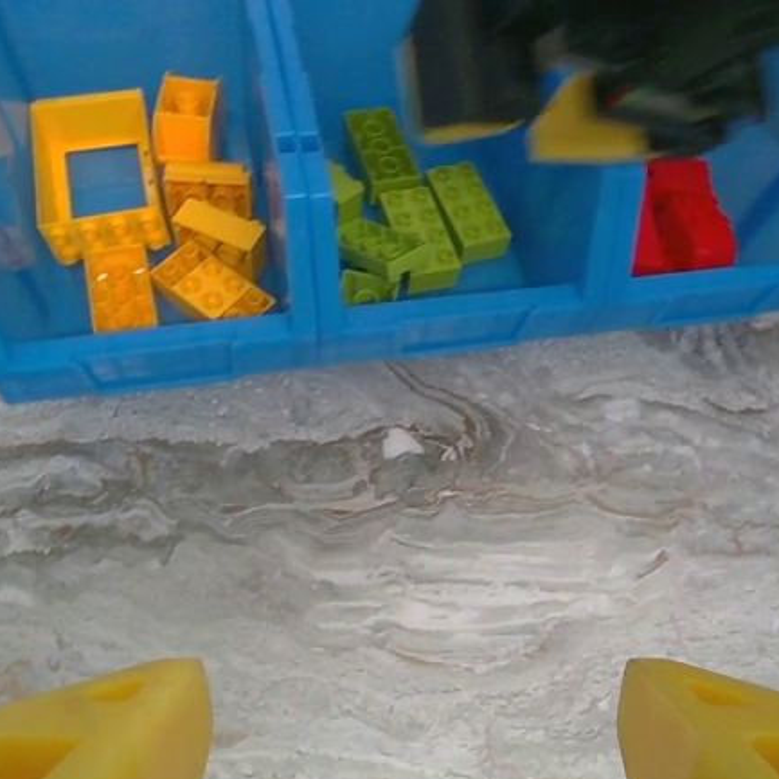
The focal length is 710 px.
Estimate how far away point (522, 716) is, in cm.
33.0
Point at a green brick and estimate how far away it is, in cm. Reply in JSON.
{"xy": [481, 234], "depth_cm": 42.4}
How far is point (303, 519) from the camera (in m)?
0.36
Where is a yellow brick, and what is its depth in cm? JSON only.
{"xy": [121, 301], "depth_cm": 37.4}
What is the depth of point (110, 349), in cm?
32.1
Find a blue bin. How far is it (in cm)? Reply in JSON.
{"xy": [13, 53], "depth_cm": 38.8}
